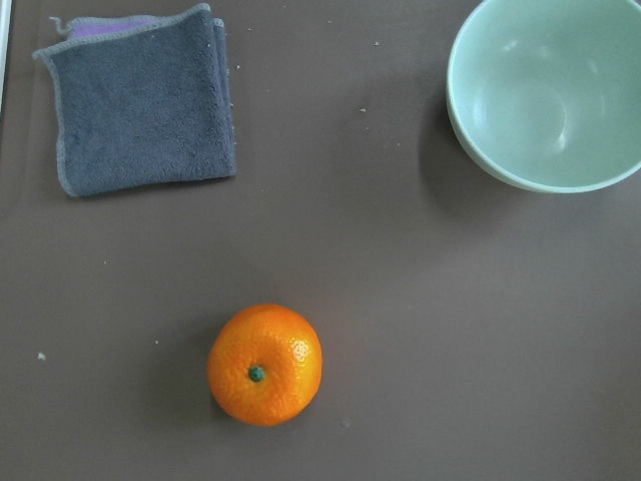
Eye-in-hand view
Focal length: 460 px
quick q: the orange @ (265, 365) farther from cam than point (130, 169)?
No.
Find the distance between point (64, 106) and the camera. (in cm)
It's roughly 33.6 cm from the lens.
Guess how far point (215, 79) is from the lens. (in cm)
I'd say 32.6 cm.
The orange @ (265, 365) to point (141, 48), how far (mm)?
Roughly 243 mm.
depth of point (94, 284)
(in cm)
I'd say 33.2 cm.
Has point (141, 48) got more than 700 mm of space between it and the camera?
No.
